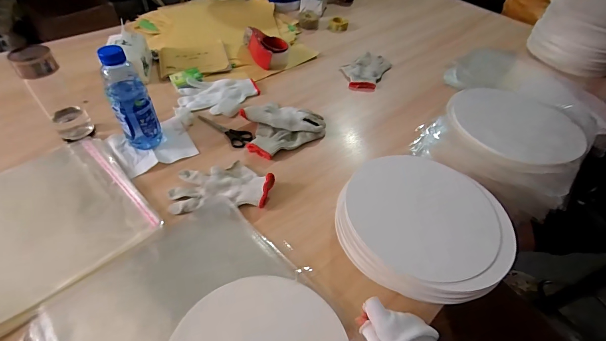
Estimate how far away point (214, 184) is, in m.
0.57
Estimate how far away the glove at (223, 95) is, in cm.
79.0
